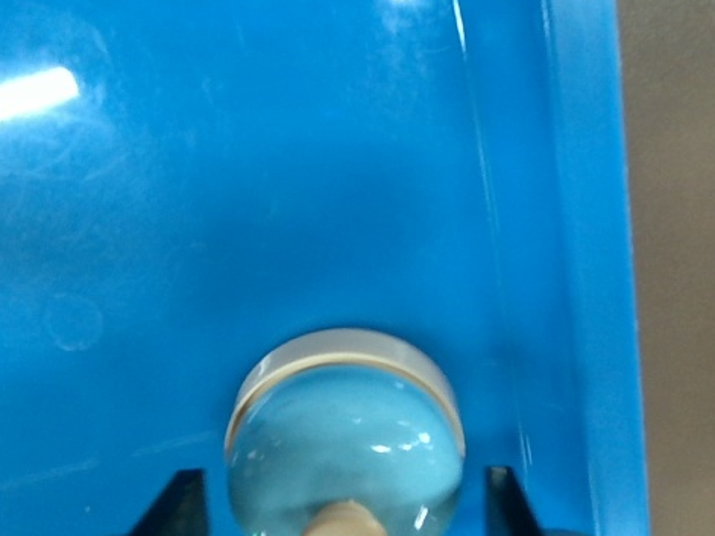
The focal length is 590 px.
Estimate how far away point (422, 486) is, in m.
0.134
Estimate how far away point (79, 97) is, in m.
0.139
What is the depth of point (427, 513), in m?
0.137
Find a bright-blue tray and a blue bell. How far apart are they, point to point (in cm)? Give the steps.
Bright-blue tray: pixel (562, 211), depth ≈ 12.4 cm
Blue bell: pixel (345, 454), depth ≈ 13.1 cm
Difference across the image ≈ 7.1 cm
Depth difference = 13.1 - 12.4 = 0.7 cm
Distance = √(difference across the image² + depth difference²) = √(7.1² + 0.7²) = 7.1 cm
